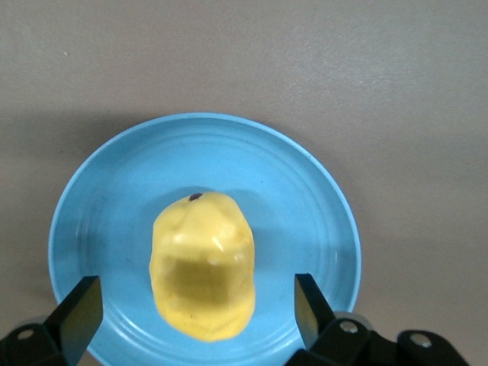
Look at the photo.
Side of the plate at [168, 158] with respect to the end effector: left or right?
left
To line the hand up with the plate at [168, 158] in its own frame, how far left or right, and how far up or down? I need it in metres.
left 0.021 m, up 0.058 m
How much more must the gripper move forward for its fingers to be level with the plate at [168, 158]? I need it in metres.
0.048 m
